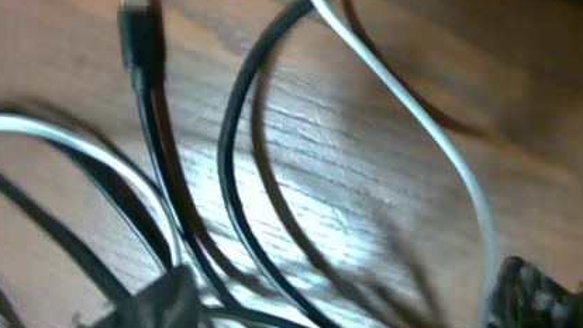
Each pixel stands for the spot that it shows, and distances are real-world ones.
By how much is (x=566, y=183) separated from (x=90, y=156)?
0.513 feet

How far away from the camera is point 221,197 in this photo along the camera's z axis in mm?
159

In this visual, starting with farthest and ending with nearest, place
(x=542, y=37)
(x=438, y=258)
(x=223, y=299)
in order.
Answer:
(x=223, y=299)
(x=438, y=258)
(x=542, y=37)

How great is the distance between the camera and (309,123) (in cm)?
14.4

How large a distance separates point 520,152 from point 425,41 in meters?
0.04

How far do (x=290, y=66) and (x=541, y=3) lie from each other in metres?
0.07

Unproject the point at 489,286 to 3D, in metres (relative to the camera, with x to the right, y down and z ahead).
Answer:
(0.064, 0.039, 0.142)

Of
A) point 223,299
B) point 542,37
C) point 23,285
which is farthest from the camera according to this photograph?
point 23,285

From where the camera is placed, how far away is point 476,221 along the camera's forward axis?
5.43 inches

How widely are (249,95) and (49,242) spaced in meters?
0.10

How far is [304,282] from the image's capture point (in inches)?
6.25

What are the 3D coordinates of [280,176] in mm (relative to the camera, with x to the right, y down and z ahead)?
(-3, 4, 151)

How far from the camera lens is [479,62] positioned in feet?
0.41

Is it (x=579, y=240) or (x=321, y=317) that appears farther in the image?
(x=321, y=317)

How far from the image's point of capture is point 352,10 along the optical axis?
0.432ft

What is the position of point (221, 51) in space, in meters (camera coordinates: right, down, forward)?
(-0.022, -0.036, 0.145)

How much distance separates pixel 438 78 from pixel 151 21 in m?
0.09

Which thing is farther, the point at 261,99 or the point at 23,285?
the point at 23,285

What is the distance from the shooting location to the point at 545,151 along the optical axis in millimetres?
127

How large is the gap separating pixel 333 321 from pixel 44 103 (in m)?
0.13

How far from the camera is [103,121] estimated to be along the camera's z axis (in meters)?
0.16

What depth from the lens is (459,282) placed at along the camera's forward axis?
0.14 m
